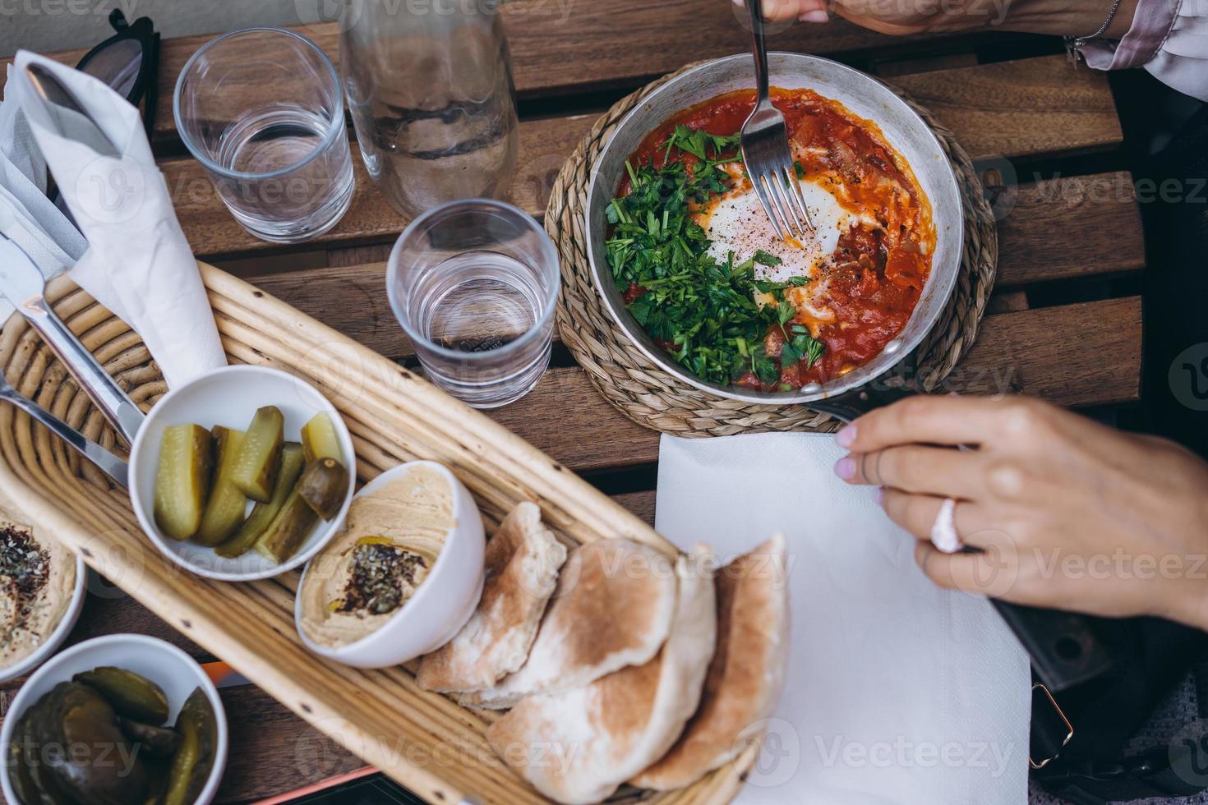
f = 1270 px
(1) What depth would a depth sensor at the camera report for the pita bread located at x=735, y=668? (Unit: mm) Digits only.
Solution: 581
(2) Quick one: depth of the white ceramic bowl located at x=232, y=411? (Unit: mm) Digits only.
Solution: 669
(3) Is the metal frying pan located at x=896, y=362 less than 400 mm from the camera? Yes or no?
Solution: No.
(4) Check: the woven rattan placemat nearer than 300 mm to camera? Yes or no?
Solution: No.
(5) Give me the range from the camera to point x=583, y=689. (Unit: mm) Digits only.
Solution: 597
